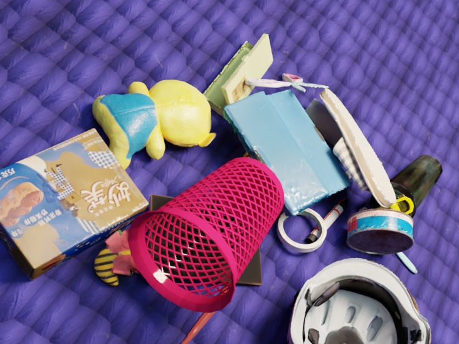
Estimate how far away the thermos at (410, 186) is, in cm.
121.5
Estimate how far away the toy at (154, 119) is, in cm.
101.3
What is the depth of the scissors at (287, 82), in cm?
115.0
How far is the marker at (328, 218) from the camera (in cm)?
115.0
